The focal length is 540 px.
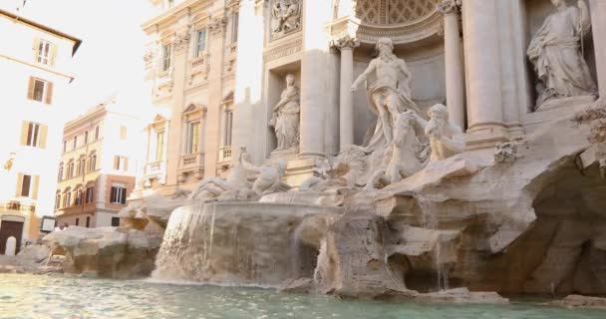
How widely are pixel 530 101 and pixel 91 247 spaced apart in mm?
9710

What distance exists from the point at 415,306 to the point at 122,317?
8.98 feet

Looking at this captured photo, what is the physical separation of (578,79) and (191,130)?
14.5 meters

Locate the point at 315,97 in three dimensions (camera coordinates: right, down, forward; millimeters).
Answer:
(356, -1780, 15344)

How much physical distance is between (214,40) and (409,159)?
13055mm

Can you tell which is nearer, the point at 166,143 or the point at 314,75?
the point at 314,75

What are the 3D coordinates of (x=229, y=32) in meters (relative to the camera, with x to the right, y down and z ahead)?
(-2.77, -4.80, 20.30)

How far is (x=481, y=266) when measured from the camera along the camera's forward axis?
7078 mm

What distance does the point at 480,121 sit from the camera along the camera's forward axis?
11.1 m

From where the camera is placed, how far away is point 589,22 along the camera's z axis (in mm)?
10758

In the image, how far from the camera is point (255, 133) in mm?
17469

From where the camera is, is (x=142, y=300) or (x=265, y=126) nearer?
(x=142, y=300)

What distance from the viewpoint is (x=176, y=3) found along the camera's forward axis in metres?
23.8

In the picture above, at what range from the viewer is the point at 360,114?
15836 mm

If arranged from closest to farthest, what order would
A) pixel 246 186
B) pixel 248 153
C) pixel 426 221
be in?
pixel 426 221
pixel 246 186
pixel 248 153

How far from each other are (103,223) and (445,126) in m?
31.7

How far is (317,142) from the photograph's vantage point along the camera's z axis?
1506 centimetres

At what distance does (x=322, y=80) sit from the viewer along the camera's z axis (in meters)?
15.5

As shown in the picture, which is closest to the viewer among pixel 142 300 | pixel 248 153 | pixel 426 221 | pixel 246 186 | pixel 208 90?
pixel 142 300

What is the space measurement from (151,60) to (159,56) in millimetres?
539

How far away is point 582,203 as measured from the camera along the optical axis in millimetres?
7383

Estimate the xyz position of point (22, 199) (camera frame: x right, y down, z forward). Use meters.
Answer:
(-13.08, 1.88, 25.03)

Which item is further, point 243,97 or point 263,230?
point 243,97
